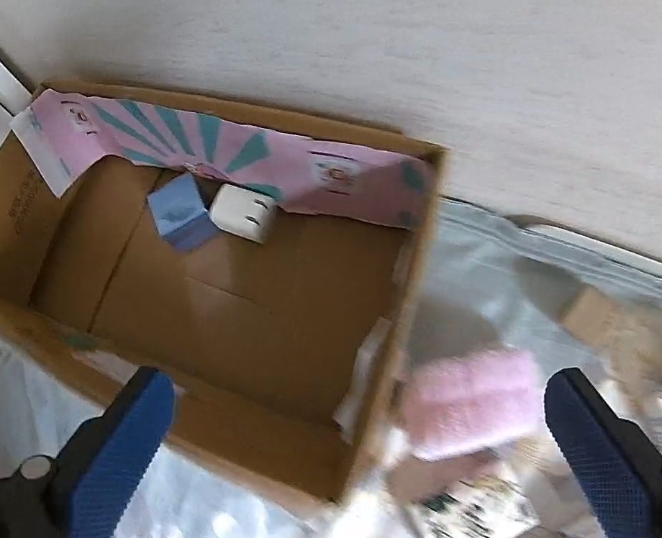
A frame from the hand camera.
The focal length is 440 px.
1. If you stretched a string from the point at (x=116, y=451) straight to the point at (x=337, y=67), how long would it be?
About 0.182 m apart.
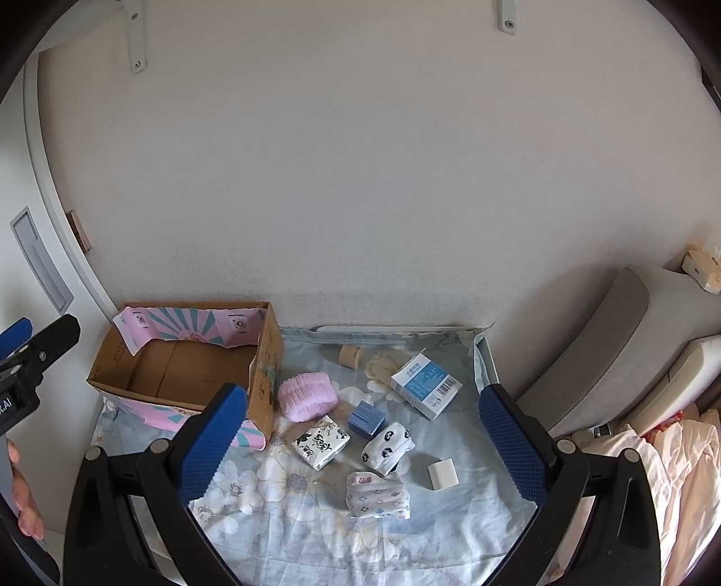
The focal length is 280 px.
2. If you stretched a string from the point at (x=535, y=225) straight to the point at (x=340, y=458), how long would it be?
About 0.392 m apart.
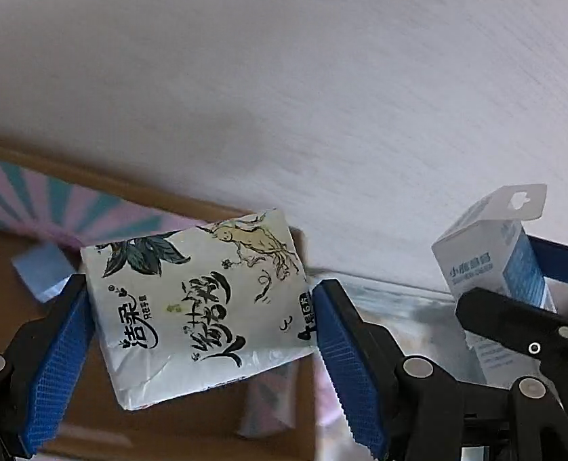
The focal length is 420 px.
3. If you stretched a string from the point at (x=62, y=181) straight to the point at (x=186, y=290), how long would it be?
About 0.203 m apart.
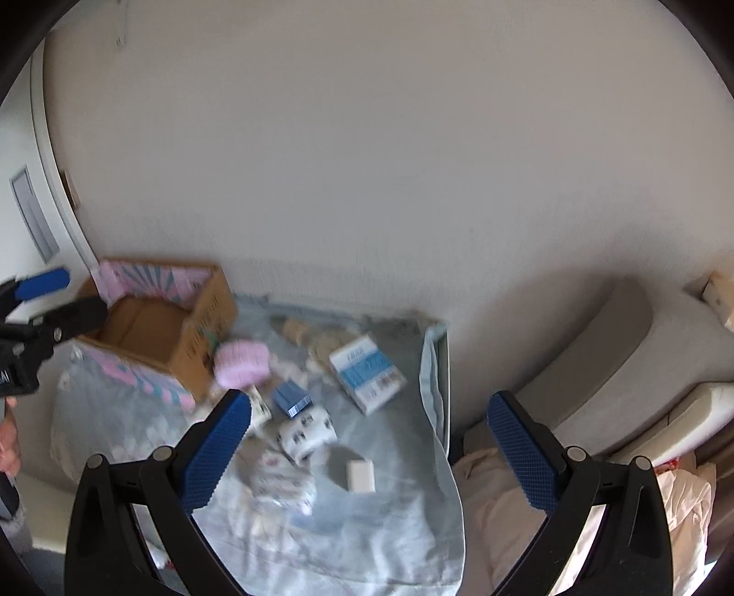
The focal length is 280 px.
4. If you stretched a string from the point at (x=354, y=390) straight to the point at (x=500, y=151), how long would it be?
About 0.308 m apart.
